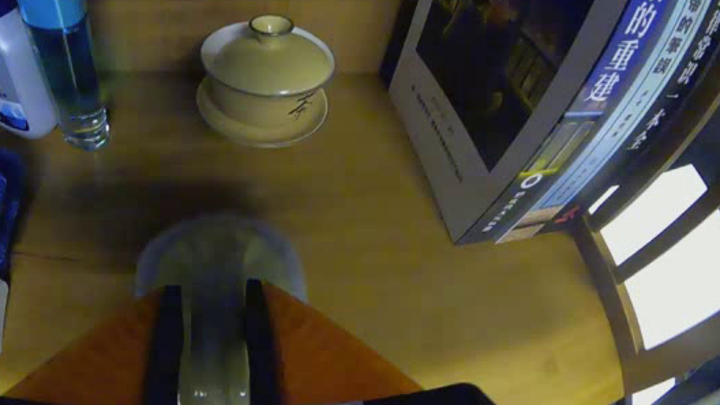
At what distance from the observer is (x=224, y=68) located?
0.246 meters

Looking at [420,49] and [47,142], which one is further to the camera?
[420,49]

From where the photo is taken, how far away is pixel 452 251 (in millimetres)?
288

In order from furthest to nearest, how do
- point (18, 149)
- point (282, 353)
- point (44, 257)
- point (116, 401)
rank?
point (18, 149)
point (44, 257)
point (282, 353)
point (116, 401)

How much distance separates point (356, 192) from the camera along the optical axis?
29.8cm

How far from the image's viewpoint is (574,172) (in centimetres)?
23.9

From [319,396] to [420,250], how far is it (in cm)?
20.2

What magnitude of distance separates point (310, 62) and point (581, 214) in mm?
232

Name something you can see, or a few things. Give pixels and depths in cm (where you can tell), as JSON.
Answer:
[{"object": "wooden countertop", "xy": [422, 276], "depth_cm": 27.0}, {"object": "clear blue bottle", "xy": [64, 53]}]

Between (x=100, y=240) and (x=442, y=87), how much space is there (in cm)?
24.1

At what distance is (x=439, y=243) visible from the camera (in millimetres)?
289

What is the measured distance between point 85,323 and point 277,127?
0.593 feet

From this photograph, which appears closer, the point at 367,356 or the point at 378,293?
the point at 367,356

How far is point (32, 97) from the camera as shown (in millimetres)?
215

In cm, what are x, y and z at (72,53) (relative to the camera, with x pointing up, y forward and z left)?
(8.9, 19.0, 15.1)

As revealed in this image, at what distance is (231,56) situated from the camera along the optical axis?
0.250 meters

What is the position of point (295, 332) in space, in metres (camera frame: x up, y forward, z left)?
(-0.040, 0.116, 0.015)

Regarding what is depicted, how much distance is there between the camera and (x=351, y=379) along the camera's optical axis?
95 mm
